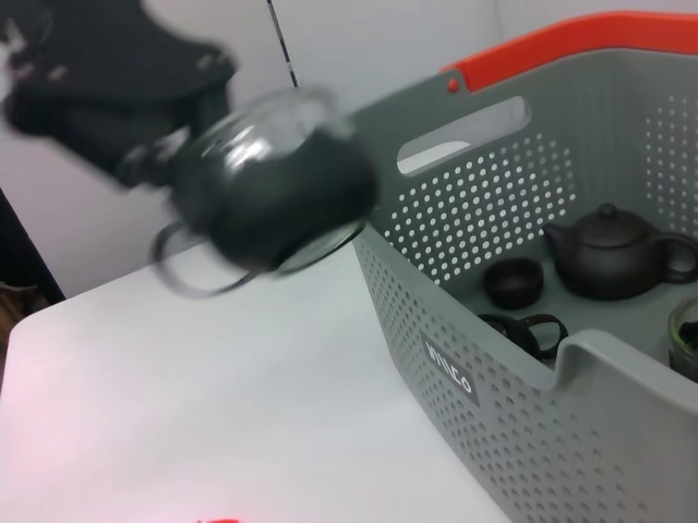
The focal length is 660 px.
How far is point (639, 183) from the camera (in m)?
0.525
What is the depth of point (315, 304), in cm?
61.9
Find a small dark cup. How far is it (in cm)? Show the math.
Pixel: (513, 281)
Edges: (483, 283), (543, 283)
Span in pixels = 543 - 483 = 60 px
True span ≈ 4.7 cm
Depth = focal length · true span / span in pixels = 660 · 4.7 / 60 = 51.7 cm
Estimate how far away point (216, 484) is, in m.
0.461
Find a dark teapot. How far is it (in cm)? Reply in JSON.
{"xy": [611, 251], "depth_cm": 49.1}
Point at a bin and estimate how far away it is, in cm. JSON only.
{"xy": [611, 372], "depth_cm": 19.9}
